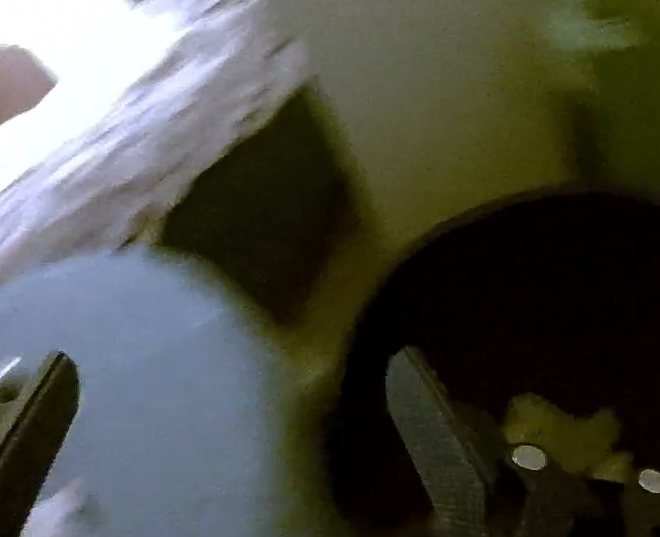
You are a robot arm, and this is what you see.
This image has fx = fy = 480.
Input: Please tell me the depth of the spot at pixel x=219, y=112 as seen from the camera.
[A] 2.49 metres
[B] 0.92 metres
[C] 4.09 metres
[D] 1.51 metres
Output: B
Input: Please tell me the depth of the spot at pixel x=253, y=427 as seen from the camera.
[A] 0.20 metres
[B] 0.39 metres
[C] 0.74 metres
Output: A
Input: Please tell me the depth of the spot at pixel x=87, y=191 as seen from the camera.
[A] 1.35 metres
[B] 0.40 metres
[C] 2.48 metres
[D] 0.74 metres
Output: D
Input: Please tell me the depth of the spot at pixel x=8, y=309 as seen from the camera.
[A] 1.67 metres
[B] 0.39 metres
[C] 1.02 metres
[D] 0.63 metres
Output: B
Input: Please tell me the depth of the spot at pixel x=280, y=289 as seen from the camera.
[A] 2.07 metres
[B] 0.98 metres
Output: B
